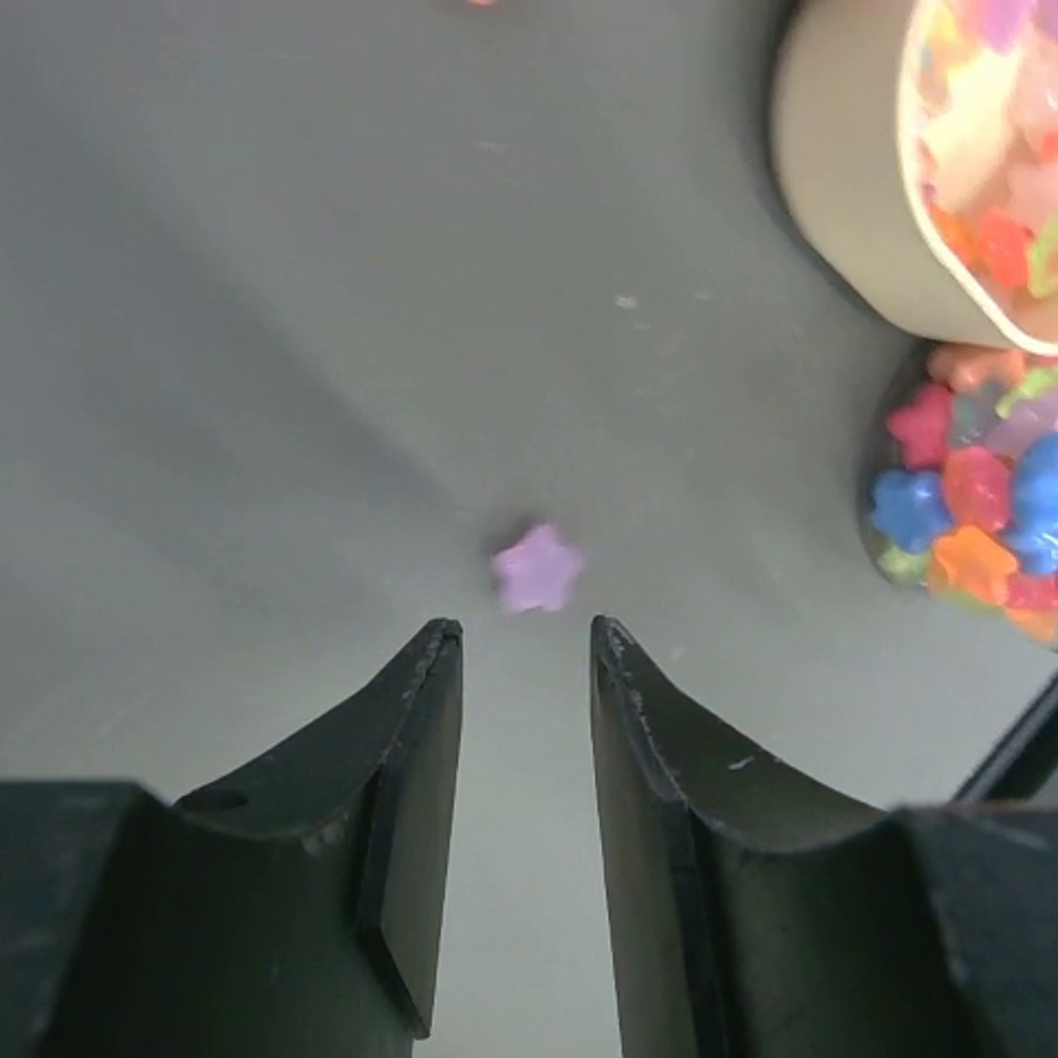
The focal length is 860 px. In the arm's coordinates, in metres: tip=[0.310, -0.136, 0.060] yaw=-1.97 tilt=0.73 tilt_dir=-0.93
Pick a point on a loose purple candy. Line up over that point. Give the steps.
Loose purple candy: pixel (536, 567)
Spot straight below the gripper: (436, 567)
Gap right in the picture ≈ 0.024 m
Gap up in the picture ≈ -0.002 m
Picture right, in the arm's axes = (cos(yaw), sin(yaw)) = (cos(-1.97), sin(-1.97)) = (-0.389, -0.921)
Picture up, in the arm's axes = (-sin(yaw), cos(yaw)) = (0.921, -0.389)
Move = gap right × picture right + gap up × picture up = 0.024 × (-0.389, -0.921) + (-0.002) × (0.921, -0.389) = (-0.011, -0.021) m
New position = tip + move = (0.310, -0.136) + (-0.011, -0.021) = (0.299, -0.157) m
Distance to move = √((-0.011)² + (-0.021)²) = 0.024 m
Already lined up (within 0.02 m)? 0.024 ≥ 0.02, so no
